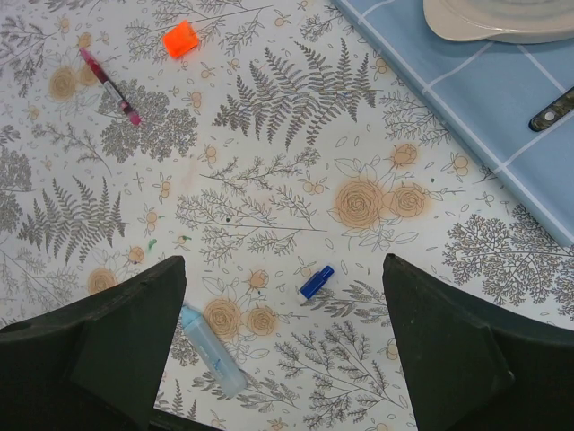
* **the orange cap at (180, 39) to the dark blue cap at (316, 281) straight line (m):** 0.270
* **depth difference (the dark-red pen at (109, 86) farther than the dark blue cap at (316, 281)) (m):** 0.068
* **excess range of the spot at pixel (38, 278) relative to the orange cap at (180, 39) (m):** 0.062
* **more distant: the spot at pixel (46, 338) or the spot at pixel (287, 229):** spot at pixel (287, 229)
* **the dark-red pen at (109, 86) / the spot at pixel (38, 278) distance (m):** 0.238
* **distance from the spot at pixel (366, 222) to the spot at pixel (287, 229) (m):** 0.071
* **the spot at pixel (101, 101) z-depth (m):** 0.387
